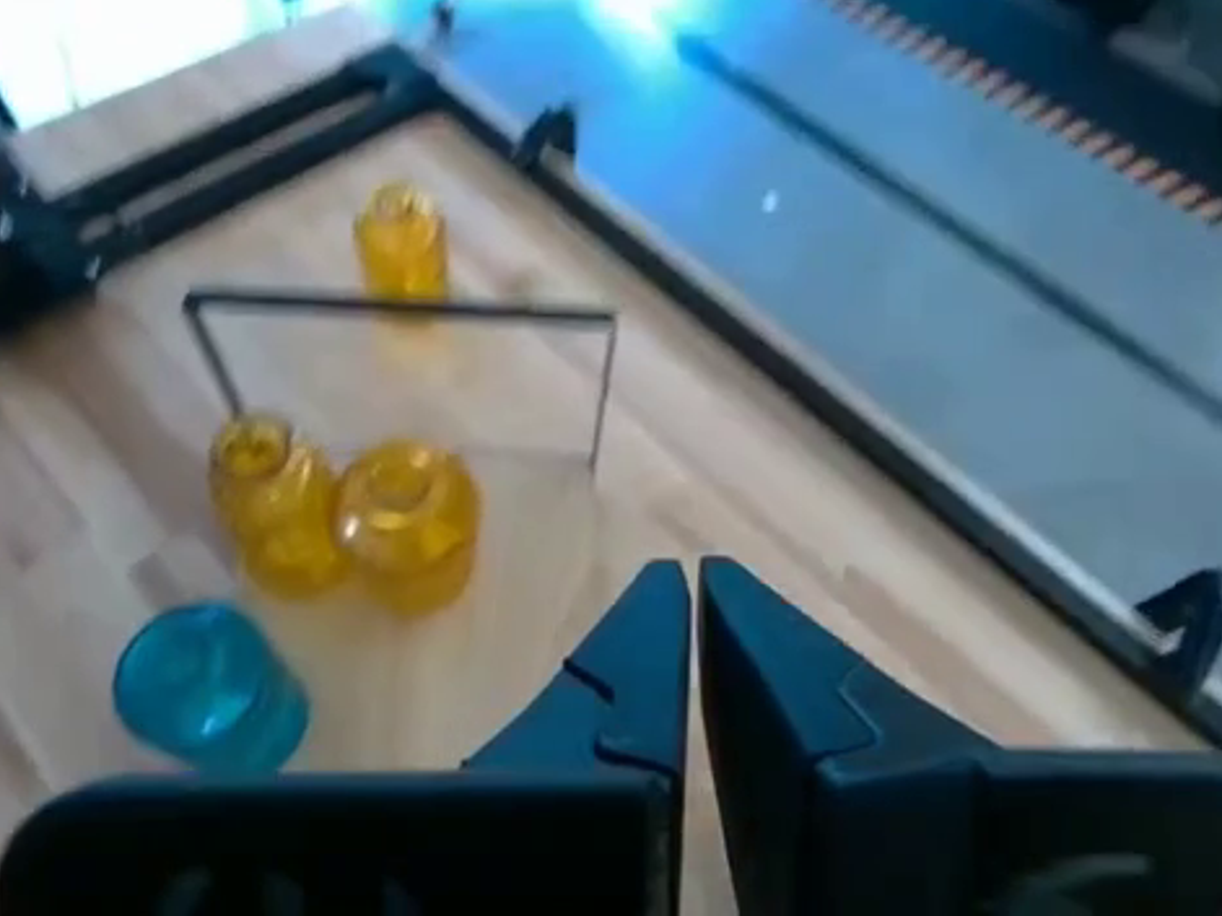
Query: If the robot grabbed at the view's centre and missed the yellow vase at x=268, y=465, which way should the next attempt move, right or left?
A) right
B) left
Result: B)
Query: In a horizontally flipped, selfie-style version of this photo, is the yellow vase on the left or right?
A) right
B) left
Result: A)
